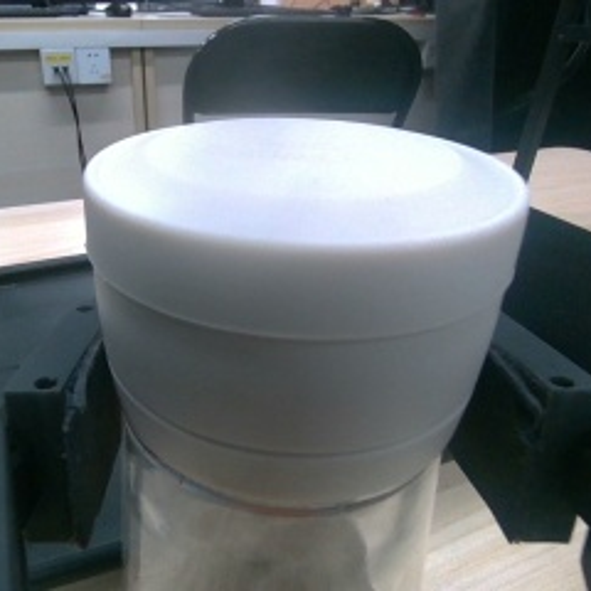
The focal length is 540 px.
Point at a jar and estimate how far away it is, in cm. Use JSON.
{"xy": [306, 284], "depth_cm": 5.5}
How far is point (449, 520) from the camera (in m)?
0.23
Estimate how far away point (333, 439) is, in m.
0.07
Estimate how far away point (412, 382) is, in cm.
6.4
